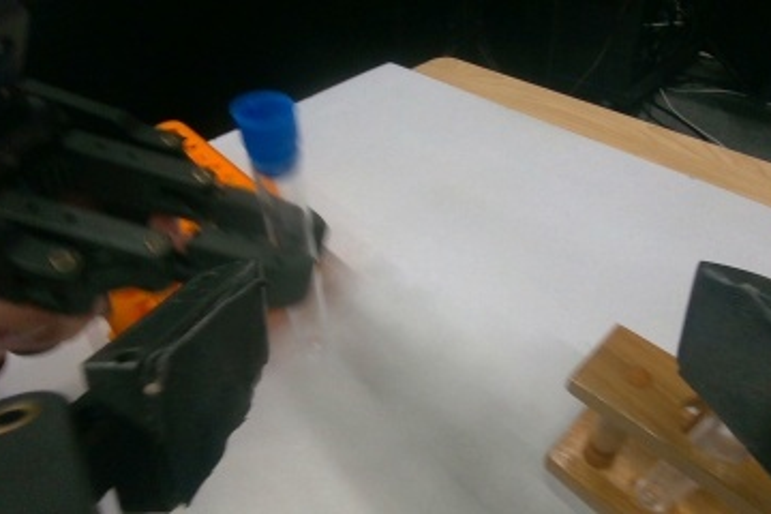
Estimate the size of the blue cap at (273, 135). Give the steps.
Physical size: about 2.2 cm
Opposite edges: (255, 93), (288, 170)
Size in the image = sqrt((288 - 255)^2 + (170 - 93)^2) = 84 px
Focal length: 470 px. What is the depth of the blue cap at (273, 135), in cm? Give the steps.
Depth = focal length * physical size / size in the image = 470 * 2.2 / 84 = 12.3 cm
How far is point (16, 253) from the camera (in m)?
0.124
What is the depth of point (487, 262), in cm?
33.8
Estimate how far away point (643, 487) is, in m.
0.199
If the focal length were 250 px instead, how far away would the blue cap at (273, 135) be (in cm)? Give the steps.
Depth = focal length * physical size / size in the image = 250 * 2.2 / 84 = 6.5 cm
